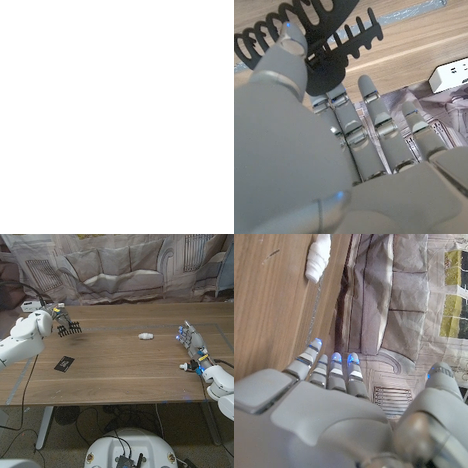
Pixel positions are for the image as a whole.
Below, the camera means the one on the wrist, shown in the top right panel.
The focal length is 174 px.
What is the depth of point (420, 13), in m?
0.287
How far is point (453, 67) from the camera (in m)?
0.470
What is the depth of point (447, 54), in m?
0.433
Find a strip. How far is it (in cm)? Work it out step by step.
Location: (460, 72)
Edge pixels: (455, 61), (462, 84)
Size in pixels = sqrt((462 - 455)**2 + (84 - 61)**2) = 24 px
True size ~ 6.8 cm
Depth = focal length * true size / size in pixels = 174 * 6.8 / 24 = 49.3 cm
